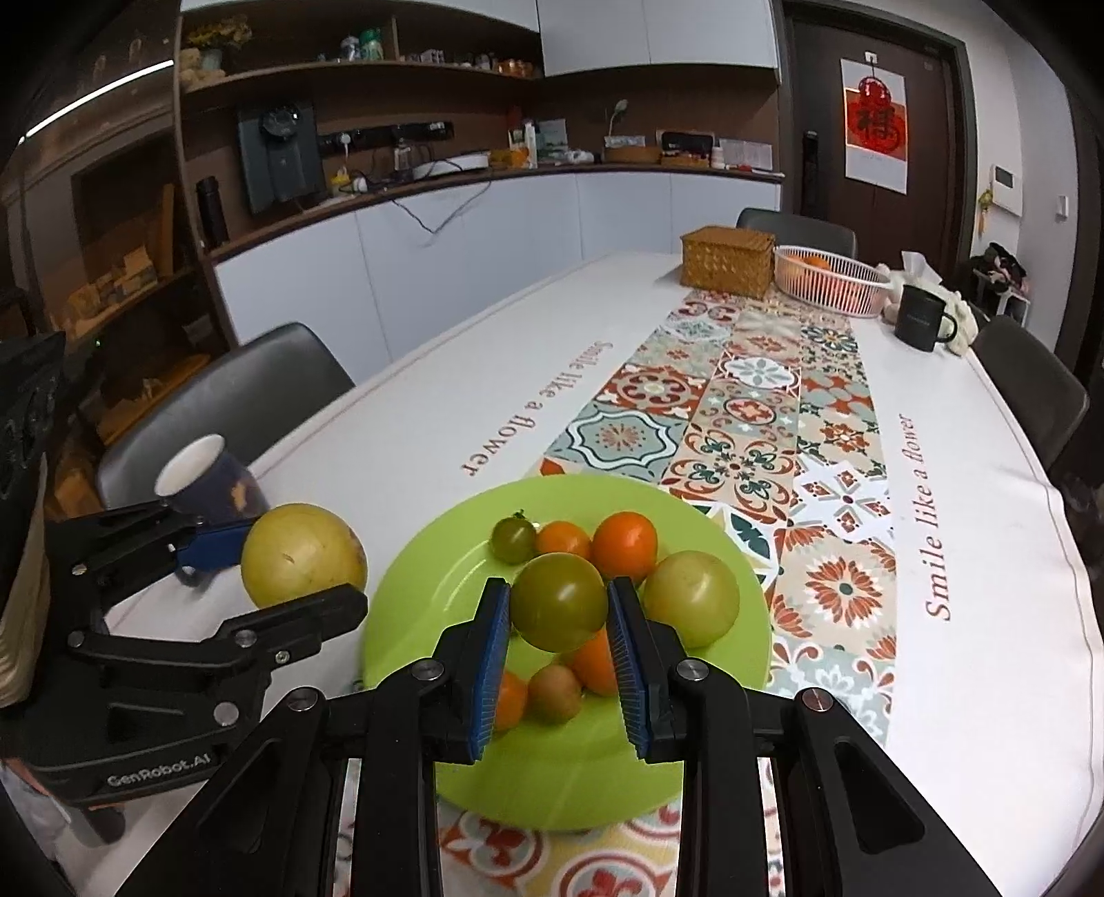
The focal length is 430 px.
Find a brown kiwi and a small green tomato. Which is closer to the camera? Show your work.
Brown kiwi: at (553, 692), depth ~ 17.3 cm
Small green tomato: at (513, 539), depth ~ 25.0 cm
Depths: 17.3 < 25.0
Closer: brown kiwi
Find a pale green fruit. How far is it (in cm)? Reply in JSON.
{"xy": [692, 597], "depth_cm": 18.6}
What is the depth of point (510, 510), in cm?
27.9
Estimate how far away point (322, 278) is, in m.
0.827
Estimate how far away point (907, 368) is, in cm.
44.5
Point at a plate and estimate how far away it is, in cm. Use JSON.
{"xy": [408, 621], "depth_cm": 22.2}
